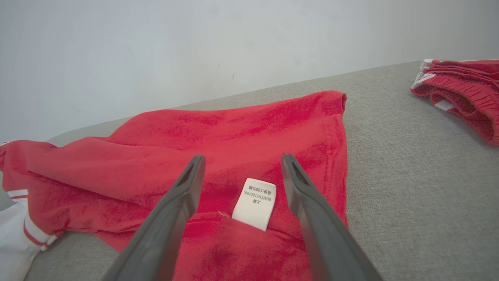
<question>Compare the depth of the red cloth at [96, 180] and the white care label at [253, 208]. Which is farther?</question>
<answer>red cloth</answer>
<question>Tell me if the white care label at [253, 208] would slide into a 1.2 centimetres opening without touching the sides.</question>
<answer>No.</answer>
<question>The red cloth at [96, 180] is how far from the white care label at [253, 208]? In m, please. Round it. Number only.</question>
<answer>0.15</answer>
